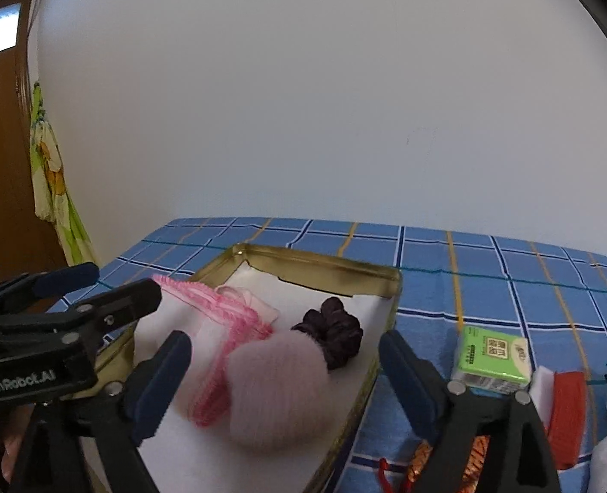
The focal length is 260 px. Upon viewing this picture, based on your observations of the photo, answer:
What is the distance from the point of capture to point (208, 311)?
0.640 feet

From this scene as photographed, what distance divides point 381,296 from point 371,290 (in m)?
0.012

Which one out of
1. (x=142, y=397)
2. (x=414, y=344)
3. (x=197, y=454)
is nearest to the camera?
(x=142, y=397)

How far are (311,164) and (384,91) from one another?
0.173 metres

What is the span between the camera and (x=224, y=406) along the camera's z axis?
160 mm

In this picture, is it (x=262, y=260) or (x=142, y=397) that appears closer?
(x=142, y=397)

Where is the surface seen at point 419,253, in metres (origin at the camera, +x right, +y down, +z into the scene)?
(0.156, 0.007, 0.330)

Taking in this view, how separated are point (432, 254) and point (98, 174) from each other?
0.959 metres

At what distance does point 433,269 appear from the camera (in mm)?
293

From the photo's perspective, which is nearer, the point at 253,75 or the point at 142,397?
the point at 142,397

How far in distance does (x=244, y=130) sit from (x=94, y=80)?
1.881ft

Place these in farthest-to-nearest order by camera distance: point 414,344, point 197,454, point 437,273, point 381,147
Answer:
point 381,147, point 437,273, point 414,344, point 197,454

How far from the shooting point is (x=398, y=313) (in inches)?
10.14

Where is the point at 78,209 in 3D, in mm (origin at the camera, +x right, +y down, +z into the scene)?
(-1008, -190, 869)

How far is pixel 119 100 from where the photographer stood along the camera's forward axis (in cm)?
48.0

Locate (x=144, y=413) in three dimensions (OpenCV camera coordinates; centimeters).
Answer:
(-4.6, 4.9, 5.6)

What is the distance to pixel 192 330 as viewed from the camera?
7.25 inches

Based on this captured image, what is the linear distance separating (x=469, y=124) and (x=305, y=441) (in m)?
0.402

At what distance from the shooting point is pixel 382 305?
245mm

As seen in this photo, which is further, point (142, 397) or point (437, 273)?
point (437, 273)

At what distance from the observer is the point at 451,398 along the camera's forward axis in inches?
2.41

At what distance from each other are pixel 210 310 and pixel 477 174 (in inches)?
15.18

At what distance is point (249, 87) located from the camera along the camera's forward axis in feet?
1.244
